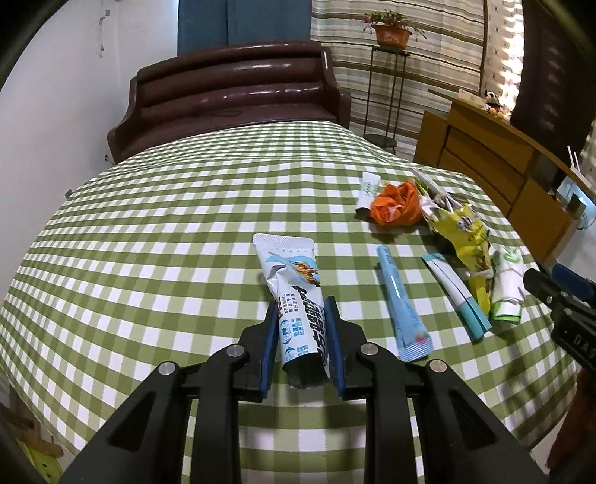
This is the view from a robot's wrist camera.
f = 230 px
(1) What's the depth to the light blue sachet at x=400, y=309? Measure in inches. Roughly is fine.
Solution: That's 5 inches.
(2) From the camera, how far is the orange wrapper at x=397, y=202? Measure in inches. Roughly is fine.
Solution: It's roughly 8 inches from the lens.
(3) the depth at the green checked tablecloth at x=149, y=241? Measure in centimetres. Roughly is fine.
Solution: The green checked tablecloth at x=149, y=241 sits about 19 centimetres away.
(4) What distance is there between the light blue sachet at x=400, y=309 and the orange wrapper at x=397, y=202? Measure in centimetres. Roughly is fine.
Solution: Looks like 10 centimetres.
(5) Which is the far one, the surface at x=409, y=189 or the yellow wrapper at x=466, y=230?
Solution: The surface at x=409, y=189 lies farther out.
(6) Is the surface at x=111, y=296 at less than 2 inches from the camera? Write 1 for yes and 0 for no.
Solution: 0
